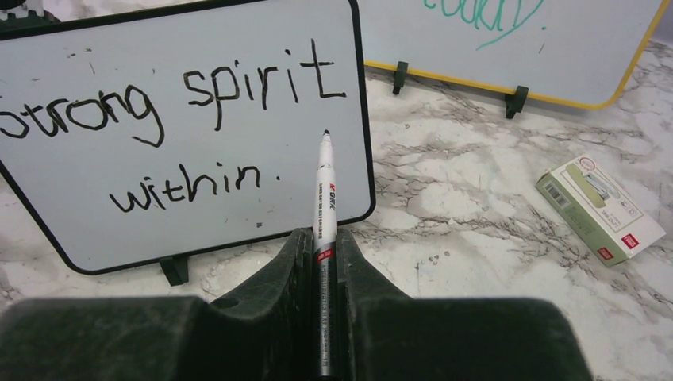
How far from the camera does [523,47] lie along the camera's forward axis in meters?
0.405

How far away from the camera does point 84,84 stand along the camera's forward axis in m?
0.250

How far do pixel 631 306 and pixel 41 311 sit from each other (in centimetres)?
45.8

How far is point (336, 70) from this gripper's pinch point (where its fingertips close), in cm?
17.1

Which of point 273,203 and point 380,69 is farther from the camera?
point 380,69

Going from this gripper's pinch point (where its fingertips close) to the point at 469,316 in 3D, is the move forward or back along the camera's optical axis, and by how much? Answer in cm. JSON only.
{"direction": "back", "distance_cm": 11.4}

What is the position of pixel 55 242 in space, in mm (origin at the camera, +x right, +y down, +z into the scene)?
(-251, 44, 302)

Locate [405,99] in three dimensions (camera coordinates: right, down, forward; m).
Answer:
(0.089, -0.122, 0.453)

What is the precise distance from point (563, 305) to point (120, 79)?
0.443 metres

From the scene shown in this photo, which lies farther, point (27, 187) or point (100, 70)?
point (27, 187)

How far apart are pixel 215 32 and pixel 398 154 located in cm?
24.3

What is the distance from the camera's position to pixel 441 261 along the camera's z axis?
1.182 feet

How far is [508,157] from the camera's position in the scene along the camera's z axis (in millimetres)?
416

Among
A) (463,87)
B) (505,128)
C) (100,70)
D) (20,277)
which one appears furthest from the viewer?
(463,87)

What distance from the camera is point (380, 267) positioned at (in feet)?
1.170

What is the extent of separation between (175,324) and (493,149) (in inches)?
17.46

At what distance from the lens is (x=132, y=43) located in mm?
243

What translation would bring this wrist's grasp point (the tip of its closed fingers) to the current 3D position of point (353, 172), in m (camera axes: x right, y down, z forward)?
(0.020, -0.038, 0.177)

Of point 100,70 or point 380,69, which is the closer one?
point 100,70

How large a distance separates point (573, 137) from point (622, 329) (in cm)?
22.5

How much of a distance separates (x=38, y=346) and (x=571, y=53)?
50.4cm

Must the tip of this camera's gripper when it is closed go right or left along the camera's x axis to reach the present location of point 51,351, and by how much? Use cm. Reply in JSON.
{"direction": "left", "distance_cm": 2.2}

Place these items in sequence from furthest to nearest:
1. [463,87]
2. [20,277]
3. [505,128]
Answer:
[463,87], [505,128], [20,277]

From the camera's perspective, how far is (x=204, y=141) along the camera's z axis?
285 mm

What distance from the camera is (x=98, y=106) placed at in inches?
10.18

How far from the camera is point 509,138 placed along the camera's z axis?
0.428 meters

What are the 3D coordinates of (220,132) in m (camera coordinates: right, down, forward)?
(-0.097, -0.050, 0.284)
